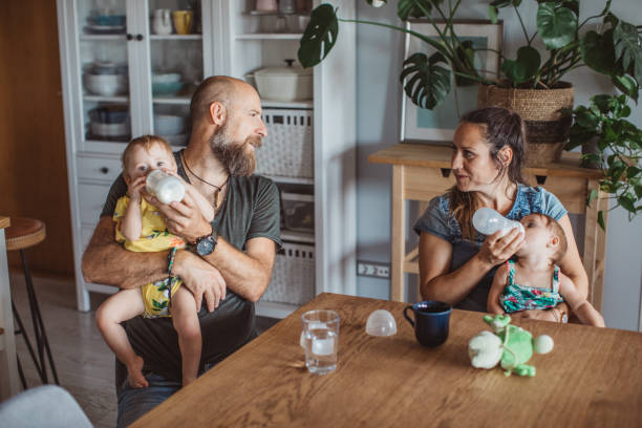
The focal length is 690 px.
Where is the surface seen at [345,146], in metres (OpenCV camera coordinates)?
(0.12, -0.32, 3.29)

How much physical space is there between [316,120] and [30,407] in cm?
220

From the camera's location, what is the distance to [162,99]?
3393 mm

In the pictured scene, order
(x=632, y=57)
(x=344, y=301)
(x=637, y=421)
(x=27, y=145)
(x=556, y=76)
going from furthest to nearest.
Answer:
(x=27, y=145), (x=556, y=76), (x=632, y=57), (x=344, y=301), (x=637, y=421)

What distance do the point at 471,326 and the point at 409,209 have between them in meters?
1.86

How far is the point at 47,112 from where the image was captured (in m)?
4.14

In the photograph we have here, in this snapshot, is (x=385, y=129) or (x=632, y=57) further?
(x=385, y=129)

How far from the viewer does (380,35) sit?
322 centimetres

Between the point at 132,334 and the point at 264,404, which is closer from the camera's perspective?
the point at 264,404

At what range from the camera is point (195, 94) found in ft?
6.27

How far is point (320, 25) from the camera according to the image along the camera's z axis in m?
2.75

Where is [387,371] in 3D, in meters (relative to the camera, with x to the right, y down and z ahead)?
(0.13, 0.30, 1.30)

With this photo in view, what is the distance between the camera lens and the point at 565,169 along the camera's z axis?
255 centimetres

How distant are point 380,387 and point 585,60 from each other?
1.68 metres

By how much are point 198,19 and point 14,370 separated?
176cm

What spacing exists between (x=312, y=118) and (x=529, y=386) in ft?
6.70

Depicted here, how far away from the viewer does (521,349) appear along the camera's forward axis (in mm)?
1286

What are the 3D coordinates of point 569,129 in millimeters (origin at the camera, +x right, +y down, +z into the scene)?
(950, -324, 2646)

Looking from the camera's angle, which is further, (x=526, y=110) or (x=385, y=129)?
(x=385, y=129)

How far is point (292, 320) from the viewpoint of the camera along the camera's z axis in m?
1.56

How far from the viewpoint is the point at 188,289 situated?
177 cm

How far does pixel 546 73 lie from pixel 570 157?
35cm

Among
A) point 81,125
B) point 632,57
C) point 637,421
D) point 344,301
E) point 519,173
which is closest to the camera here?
point 637,421
